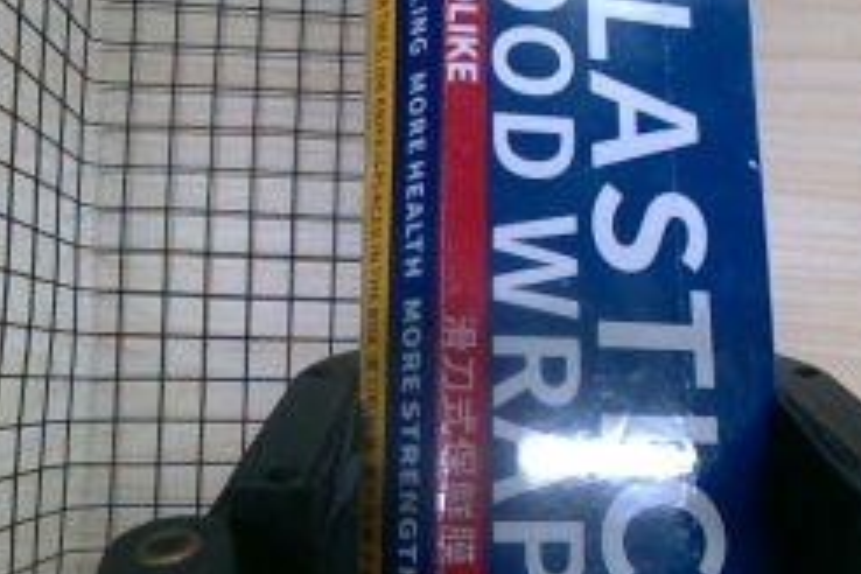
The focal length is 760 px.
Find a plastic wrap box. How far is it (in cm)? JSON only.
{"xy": [579, 362], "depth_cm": 7.9}
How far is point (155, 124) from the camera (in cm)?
23.6
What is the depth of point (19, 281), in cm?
22.9
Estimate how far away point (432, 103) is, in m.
0.084
